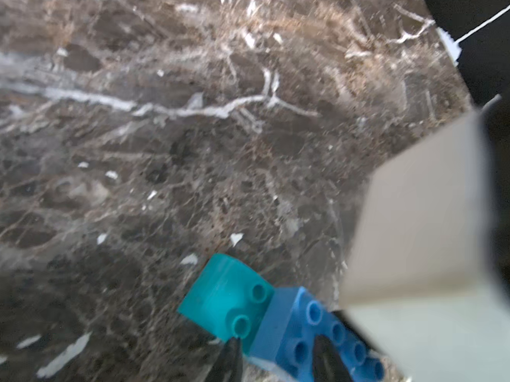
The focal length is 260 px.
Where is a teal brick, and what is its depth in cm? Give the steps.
Position in the image: (225, 304)
Edges: (197, 278), (261, 320)
Size in the image = sqrt((261 - 197)**2 + (320 - 278)**2) = 77 px
Actual size ~ 3.7 cm
Depth = focal length * actual size / size in the image = 260 * 3.7 / 77 = 12.5 cm
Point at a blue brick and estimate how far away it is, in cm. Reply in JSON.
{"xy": [296, 319], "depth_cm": 10.9}
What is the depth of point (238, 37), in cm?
19.5
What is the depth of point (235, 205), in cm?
15.7
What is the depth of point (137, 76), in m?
0.147
